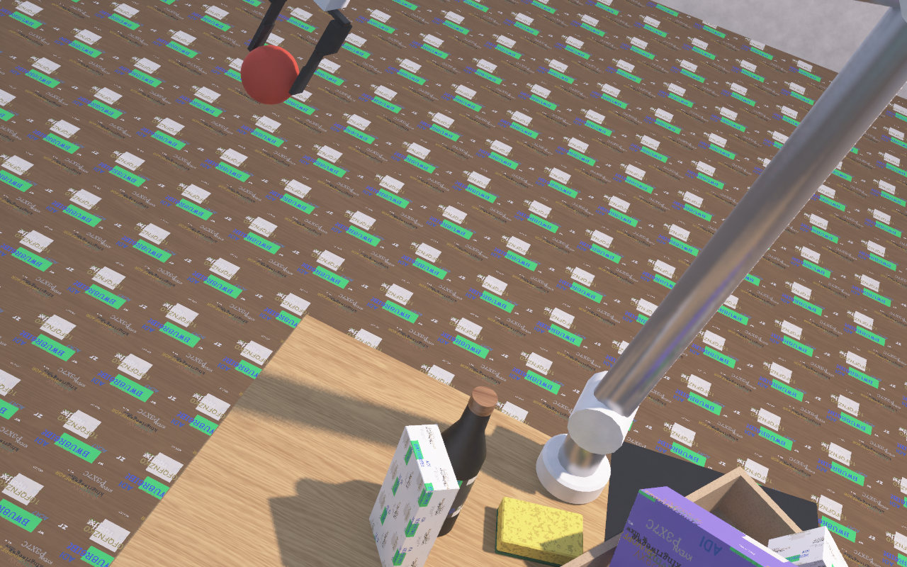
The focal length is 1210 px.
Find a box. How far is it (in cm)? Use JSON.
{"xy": [414, 498], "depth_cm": 132.4}
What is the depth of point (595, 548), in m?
1.433
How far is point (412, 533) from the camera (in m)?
1.345
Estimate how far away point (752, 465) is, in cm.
302.0
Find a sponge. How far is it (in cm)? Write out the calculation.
Pixel: (538, 533)
Endpoints: (496, 524), (583, 543)
Apparent span = √((583 - 496)² + (543 - 524)²) = 89 px
Physical span ≈ 11.2 cm
Depth = focal length · physical span / apparent span = 1210 · 11.2 / 89 = 152.3 cm
